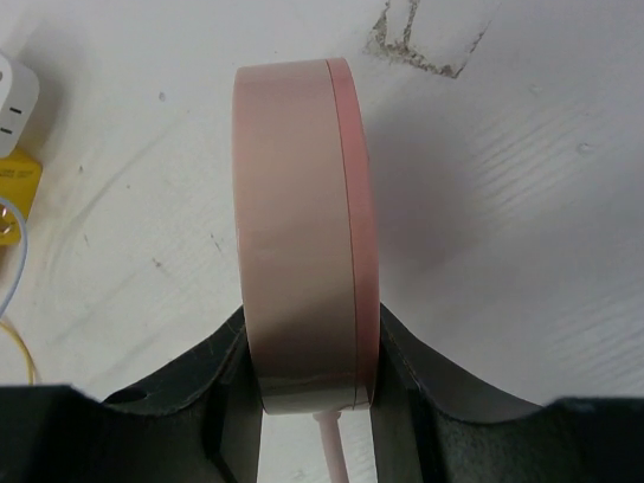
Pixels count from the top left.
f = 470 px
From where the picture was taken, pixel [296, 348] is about 9.7 centimetres away.
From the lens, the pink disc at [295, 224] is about 9.1 centimetres away.
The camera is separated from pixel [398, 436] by 8.9 centimetres.
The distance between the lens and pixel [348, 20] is 20.4 centimetres.
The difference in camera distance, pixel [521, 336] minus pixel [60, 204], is -10.8 centimetres.
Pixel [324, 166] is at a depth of 9.3 centimetres.
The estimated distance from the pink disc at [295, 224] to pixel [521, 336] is 13.0 centimetres.
